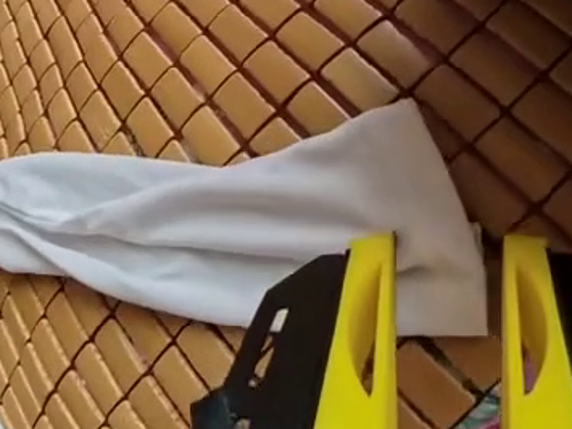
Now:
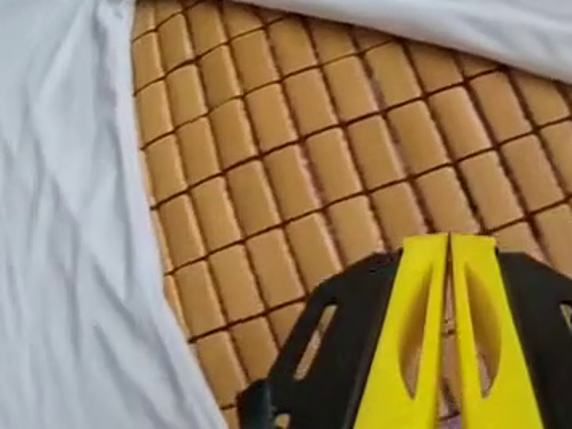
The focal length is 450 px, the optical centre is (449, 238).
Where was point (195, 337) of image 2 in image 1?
out of view
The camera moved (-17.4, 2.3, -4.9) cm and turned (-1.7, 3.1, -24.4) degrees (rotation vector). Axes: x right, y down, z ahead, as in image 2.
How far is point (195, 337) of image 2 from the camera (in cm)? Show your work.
Match in image 1: out of view, so can't triangulate
Depth by eye ≈ 23.2 cm
